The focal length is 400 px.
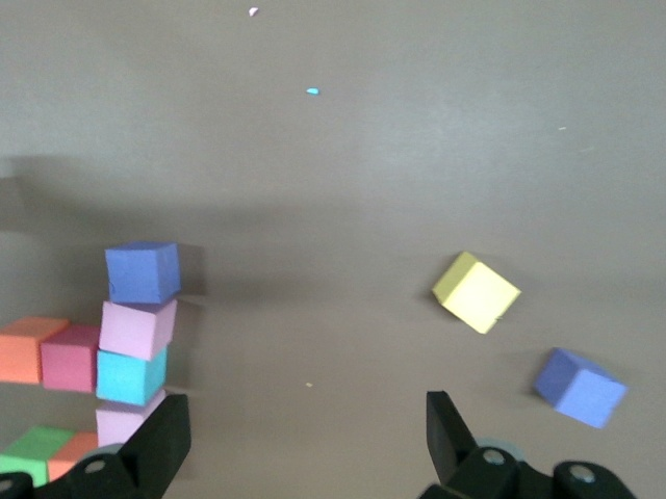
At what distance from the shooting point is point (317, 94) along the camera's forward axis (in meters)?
0.460

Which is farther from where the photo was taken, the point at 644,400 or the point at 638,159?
the point at 644,400

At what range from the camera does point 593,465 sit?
0.097 metres

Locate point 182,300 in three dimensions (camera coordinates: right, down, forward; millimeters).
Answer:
(-197, 64, 518)

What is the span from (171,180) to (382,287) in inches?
11.42

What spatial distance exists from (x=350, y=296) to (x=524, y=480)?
1.342ft

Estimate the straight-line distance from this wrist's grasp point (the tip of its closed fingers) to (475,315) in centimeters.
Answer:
32.6

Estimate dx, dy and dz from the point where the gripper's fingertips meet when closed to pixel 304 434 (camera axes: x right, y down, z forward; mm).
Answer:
(-31, 191, 385)

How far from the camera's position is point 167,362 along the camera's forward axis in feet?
1.758

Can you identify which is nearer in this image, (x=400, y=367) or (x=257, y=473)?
(x=400, y=367)

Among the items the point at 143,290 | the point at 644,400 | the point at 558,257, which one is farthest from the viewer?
the point at 644,400

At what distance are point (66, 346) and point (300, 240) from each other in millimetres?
303

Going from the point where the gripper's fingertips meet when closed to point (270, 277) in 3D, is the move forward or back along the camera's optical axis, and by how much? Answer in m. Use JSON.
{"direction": "forward", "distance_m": 0.343}

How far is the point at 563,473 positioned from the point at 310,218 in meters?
0.414

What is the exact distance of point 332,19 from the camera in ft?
1.461

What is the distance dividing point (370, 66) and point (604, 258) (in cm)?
36.2

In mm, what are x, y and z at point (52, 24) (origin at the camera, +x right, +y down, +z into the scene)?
(-324, -260, 458)

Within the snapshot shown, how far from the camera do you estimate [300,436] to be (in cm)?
54.9

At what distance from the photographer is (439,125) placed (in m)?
0.463

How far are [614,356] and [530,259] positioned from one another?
173 mm

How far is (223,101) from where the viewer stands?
46.7 centimetres

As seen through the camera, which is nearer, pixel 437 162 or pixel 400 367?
pixel 437 162

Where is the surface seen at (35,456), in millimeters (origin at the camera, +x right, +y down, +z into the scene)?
(-385, 265, 514)

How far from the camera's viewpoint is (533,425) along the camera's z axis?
1.747 ft

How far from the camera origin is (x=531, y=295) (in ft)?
1.634

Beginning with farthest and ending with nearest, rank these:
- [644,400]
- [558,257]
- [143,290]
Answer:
[644,400], [558,257], [143,290]

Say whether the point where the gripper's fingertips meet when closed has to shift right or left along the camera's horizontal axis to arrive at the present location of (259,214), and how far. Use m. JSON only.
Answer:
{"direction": "left", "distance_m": 0.081}
